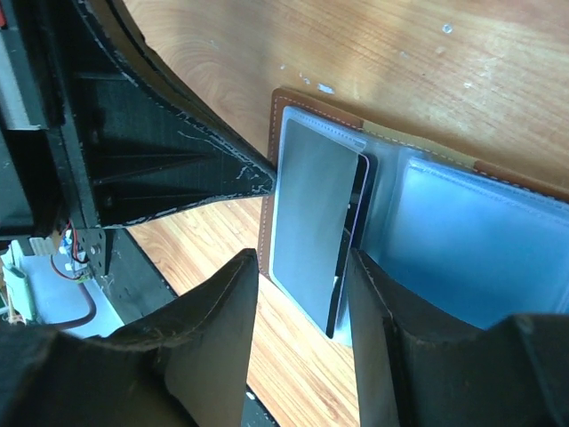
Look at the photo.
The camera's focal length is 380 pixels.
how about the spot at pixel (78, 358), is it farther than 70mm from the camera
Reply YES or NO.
NO.
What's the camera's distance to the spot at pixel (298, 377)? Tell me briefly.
Estimated at 229mm.
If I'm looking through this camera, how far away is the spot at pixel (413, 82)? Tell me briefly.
Approximately 132mm.
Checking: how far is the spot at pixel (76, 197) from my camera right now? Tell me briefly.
143mm from the camera.
